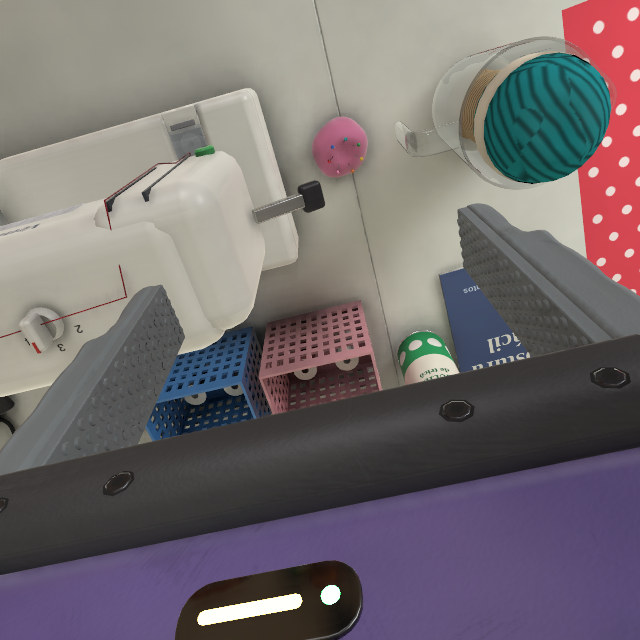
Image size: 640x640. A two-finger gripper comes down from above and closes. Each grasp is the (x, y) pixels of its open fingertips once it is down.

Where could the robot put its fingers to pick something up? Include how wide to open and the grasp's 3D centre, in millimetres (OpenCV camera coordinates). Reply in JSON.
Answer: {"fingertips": [[305, 162], [374, 131]], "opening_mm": 83, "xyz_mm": [22, -194, 550]}

